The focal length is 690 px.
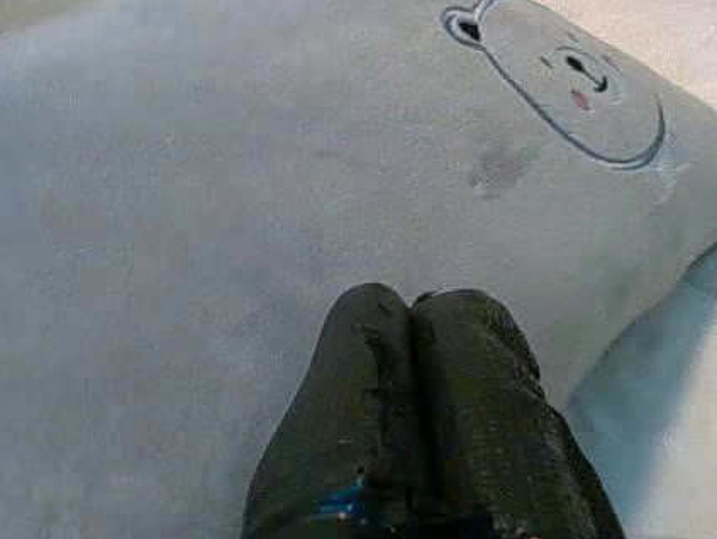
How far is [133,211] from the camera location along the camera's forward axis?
0.130 meters

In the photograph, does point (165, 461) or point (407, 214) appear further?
point (407, 214)

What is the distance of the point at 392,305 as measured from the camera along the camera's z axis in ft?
0.292

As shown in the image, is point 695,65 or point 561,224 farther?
point 695,65

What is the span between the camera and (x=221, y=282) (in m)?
0.121

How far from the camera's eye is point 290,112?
0.501 ft

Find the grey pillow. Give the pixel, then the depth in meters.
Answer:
(148,287), 0.120 meters

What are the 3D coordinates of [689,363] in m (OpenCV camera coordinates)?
(0.126, 0.036, 0.263)

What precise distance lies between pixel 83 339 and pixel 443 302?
62mm

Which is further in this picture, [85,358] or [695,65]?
[695,65]

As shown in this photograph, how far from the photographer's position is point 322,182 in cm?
14.2

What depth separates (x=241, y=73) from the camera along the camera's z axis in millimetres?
157

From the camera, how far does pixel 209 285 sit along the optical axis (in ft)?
0.395

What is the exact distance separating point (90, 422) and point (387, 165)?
8.2 cm

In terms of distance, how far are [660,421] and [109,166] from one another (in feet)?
0.714

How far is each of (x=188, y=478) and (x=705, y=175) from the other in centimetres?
23.0

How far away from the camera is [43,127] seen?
0.139 meters

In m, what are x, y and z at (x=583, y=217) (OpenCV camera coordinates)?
(0.059, -0.013, 0.180)
